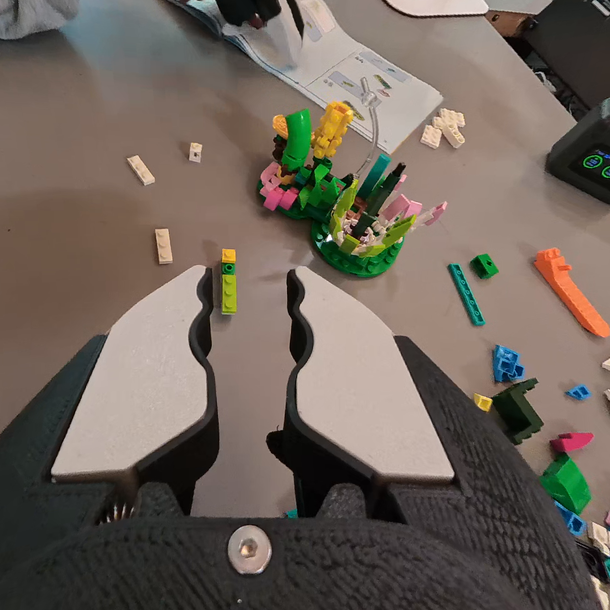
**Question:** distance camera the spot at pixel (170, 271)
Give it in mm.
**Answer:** Roughly 214 mm

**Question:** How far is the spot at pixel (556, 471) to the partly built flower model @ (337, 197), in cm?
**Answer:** Roughly 20 cm

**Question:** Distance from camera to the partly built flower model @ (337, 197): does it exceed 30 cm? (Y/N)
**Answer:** N

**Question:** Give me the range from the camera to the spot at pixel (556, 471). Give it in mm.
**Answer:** Roughly 228 mm

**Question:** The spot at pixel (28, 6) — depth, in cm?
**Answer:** Roughly 23 cm

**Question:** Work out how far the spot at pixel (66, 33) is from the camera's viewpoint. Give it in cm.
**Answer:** Roughly 27 cm

